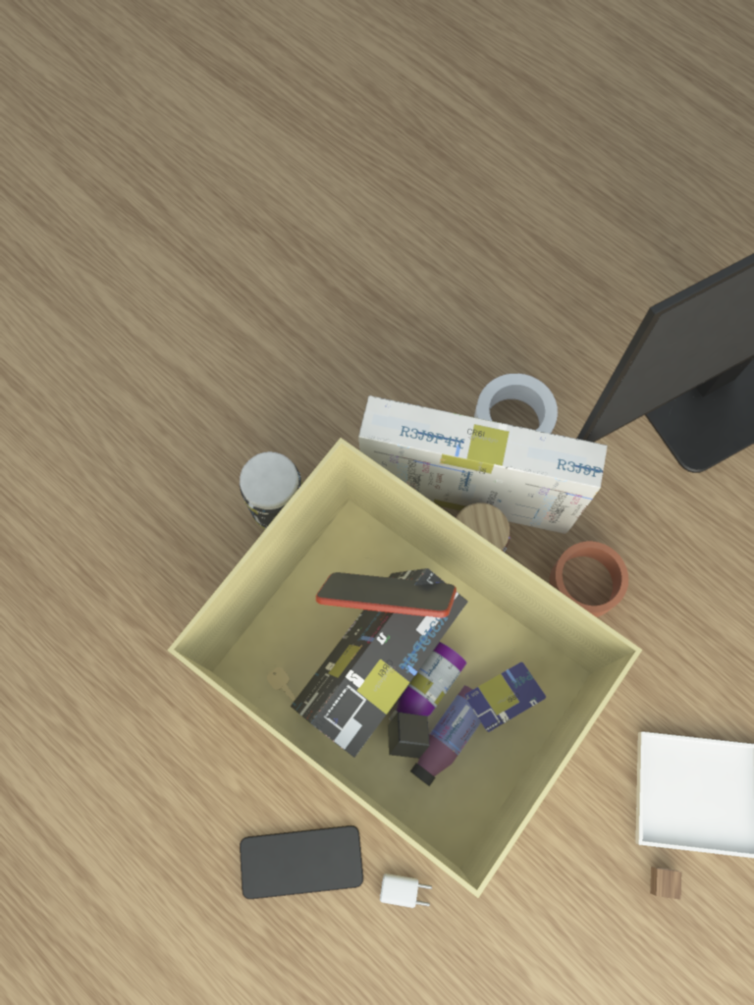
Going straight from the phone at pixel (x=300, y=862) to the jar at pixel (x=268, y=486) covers 46 cm.
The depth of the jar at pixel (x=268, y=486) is 109 cm.
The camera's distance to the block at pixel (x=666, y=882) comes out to 104 cm.
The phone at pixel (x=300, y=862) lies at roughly 107 cm from the camera.
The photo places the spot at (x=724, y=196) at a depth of 135 cm.
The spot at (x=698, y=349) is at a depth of 94 cm.
